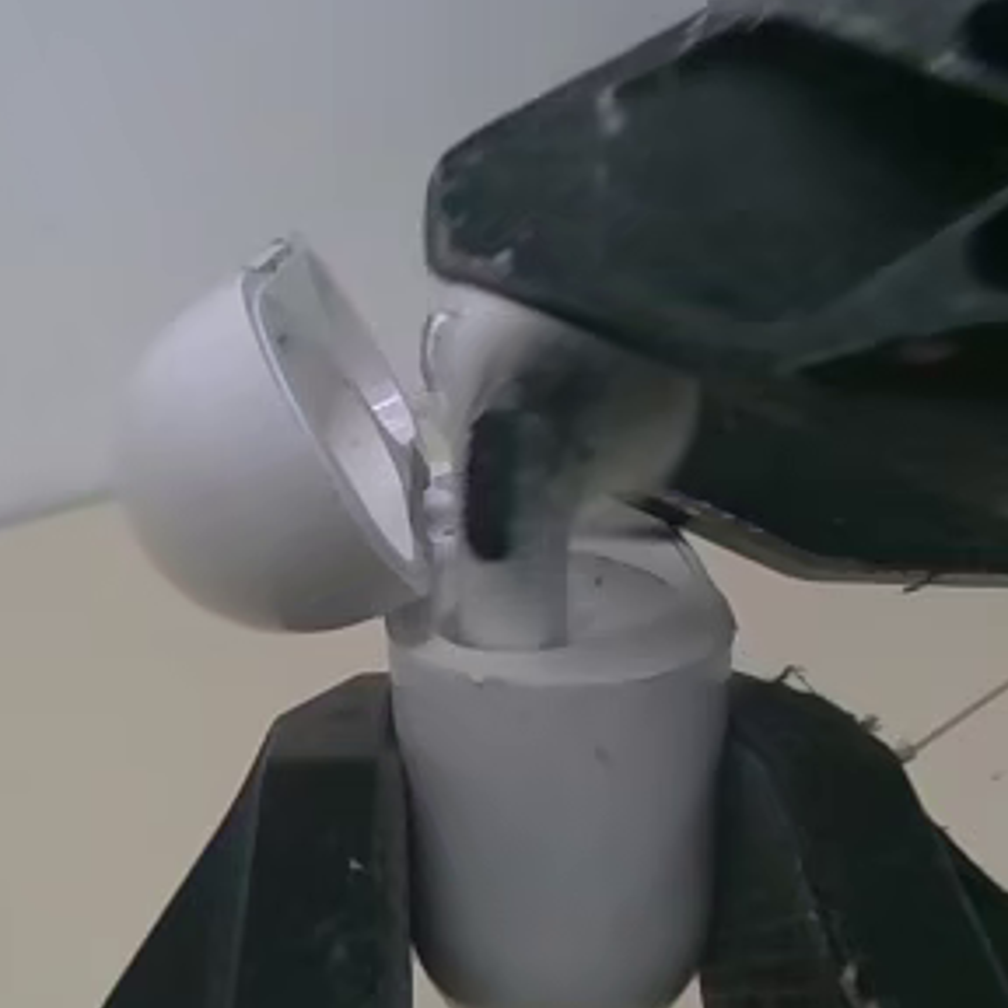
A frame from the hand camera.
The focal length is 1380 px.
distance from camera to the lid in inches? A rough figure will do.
3
